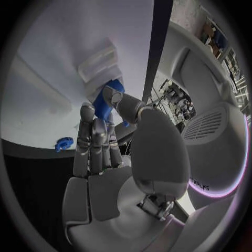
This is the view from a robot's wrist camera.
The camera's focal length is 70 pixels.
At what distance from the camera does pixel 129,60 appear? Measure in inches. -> The distance between the lens and pixel 129,60 is 4.0 inches.
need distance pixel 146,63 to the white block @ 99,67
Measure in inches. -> Straight-line distance, pixel 146,63 to the white block @ 99,67: 3.7 inches.
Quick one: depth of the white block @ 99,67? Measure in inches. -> From the lens, the white block @ 99,67 is about 3.3 inches away.
